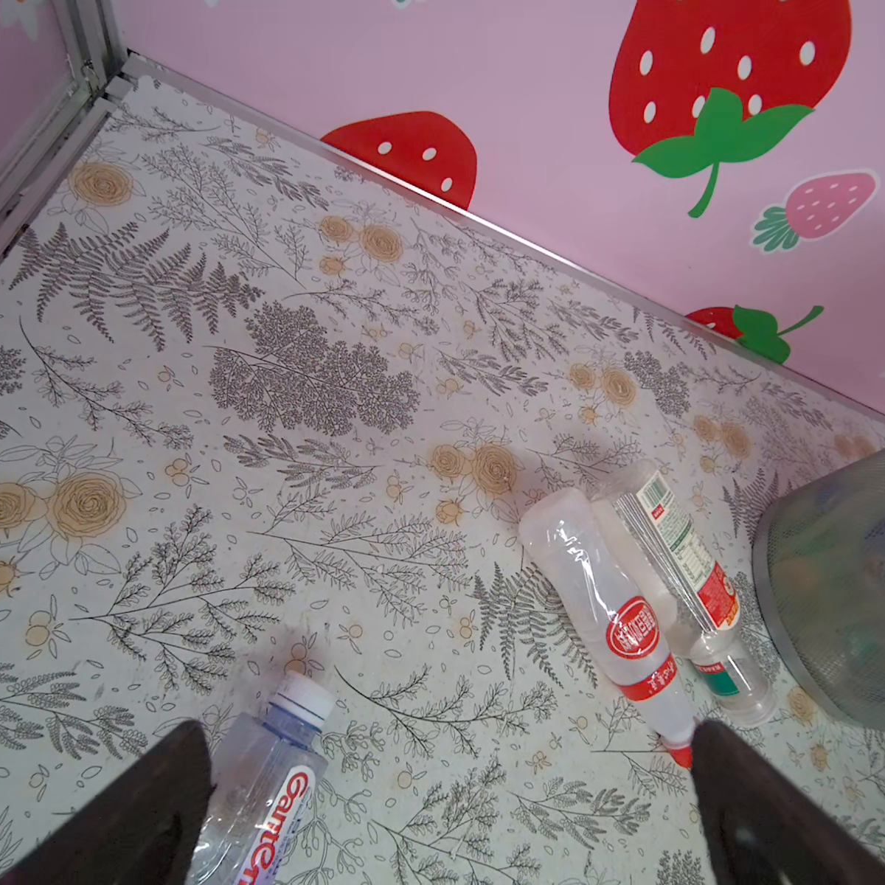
Looking at this frame, should the TCP go left to align with the bottle at column 611, row 613? (Y/N) -> N
gripper pushed 27 cm where it points... still short of the bottle at column 611, row 613? (Y/N) -> N
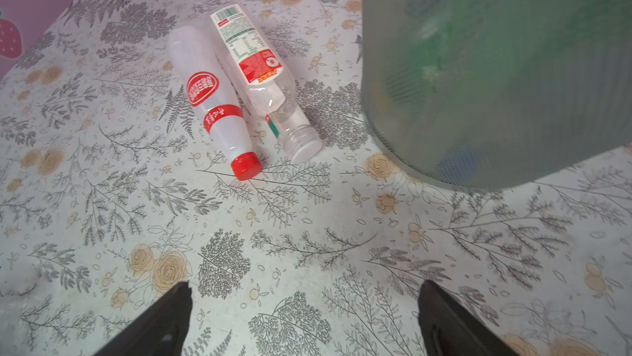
Looking at this frame, should the TCP go left to align with the white-capped bottle at column 259, row 73? (Y/N) -> Y
gripper pushed 40 cm where it points... still short of the red-and-white bottle at column 210, row 93? (Y/N) -> N
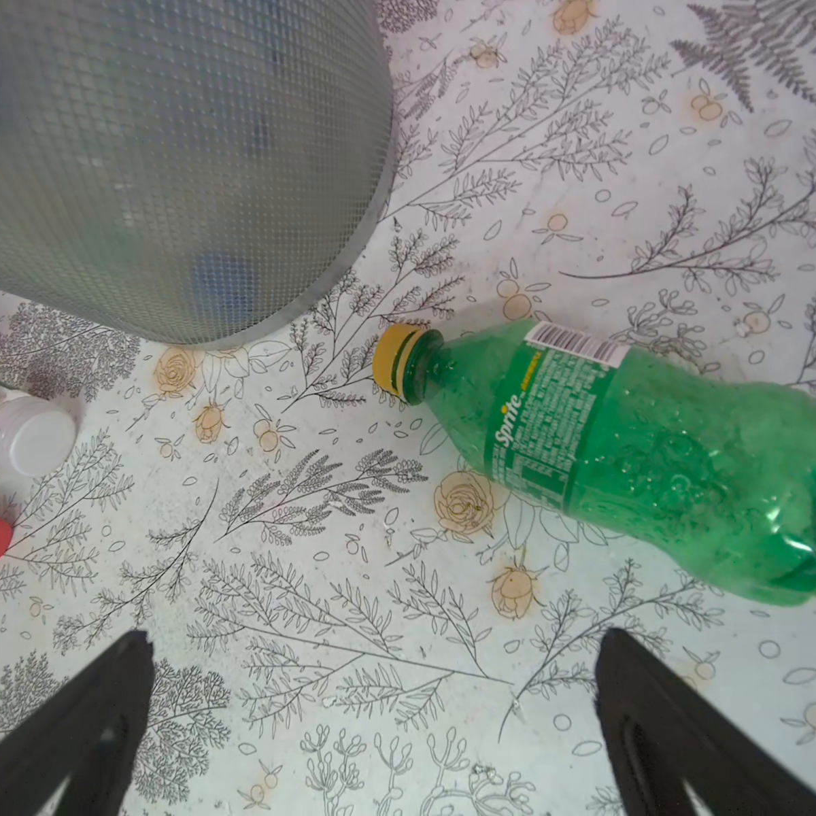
Looking at this frame, should the TCP go left to align with the yellow cap? (Y/N) -> N
gripper pushed 7 cm where it points... still short of the bottle at column 725, row 471? (Y/N) -> N
